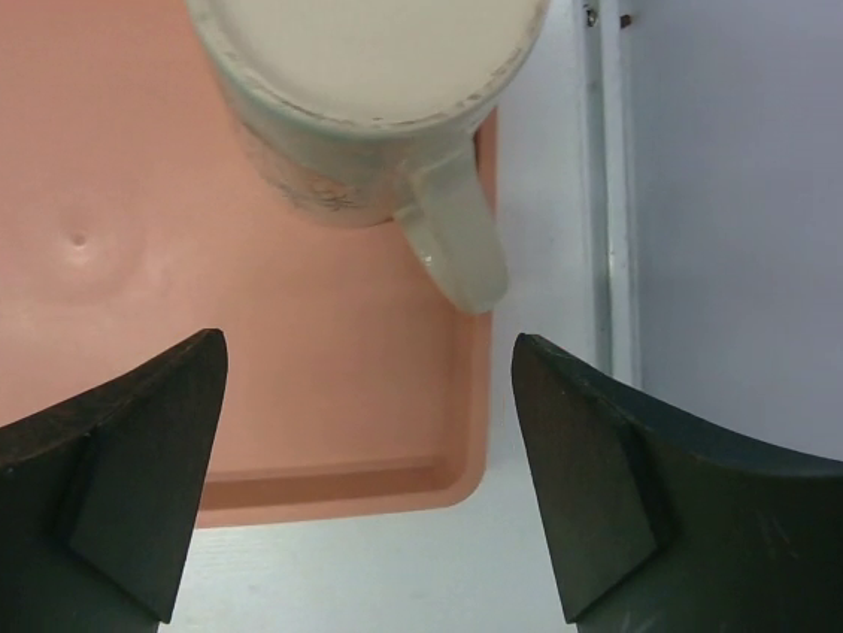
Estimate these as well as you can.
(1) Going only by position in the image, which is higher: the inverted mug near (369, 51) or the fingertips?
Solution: In the image, the inverted mug near (369, 51) appears higher than the fingertips.
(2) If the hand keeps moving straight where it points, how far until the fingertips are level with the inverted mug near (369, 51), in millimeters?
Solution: Estimated 22 mm.
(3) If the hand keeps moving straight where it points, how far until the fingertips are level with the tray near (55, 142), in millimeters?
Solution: Estimated 116 mm.
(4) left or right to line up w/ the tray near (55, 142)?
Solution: Should be left.
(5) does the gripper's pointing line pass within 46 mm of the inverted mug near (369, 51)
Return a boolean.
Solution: false
